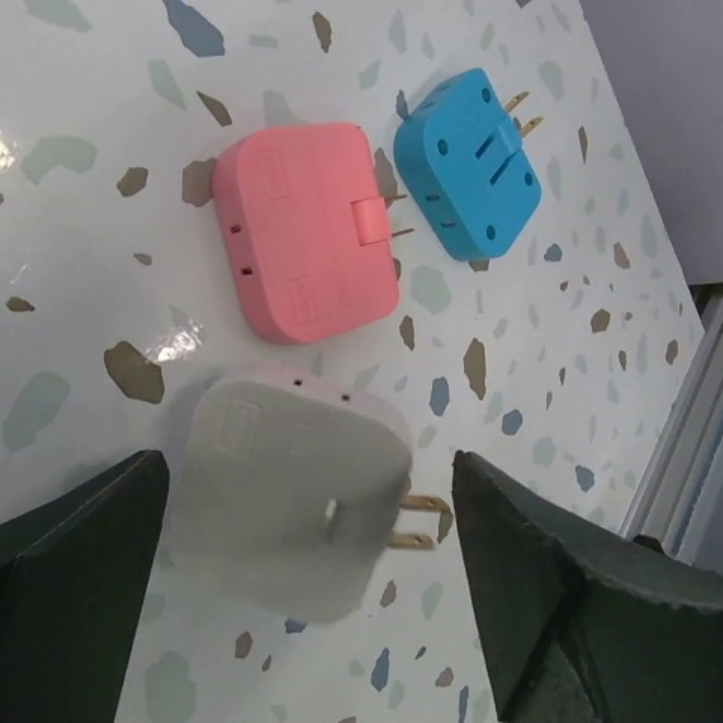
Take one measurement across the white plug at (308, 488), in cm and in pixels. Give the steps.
Actual span ≈ 6.0 cm
Edge pixels: (269, 610), (341, 389)
Apparent span = sqrt((341 - 269)^2 + (610 - 389)^2) = 232 px
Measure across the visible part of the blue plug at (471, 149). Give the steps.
Actual span ≈ 6.5 cm
Edge pixels: (434, 89), (520, 227)
Apparent span = sqrt((520 - 434)^2 + (227 - 89)^2) = 163 px
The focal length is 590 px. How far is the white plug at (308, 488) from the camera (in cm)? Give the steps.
Distance from the camera = focal length * actual span / apparent span = 590 * 6.0 / 232 = 15.3 cm
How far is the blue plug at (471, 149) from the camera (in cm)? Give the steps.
Distance from the camera = focal length * actual span / apparent span = 590 * 6.5 / 163 = 23.5 cm
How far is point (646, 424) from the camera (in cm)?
35.6
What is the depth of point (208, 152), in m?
0.17
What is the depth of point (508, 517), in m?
0.10
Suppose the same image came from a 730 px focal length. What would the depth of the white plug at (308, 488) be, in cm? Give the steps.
Distance from the camera = focal length * actual span / apparent span = 730 * 6.0 / 232 = 18.9 cm
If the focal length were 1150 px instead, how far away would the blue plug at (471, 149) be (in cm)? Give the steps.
Distance from the camera = focal length * actual span / apparent span = 1150 * 6.5 / 163 = 45.9 cm
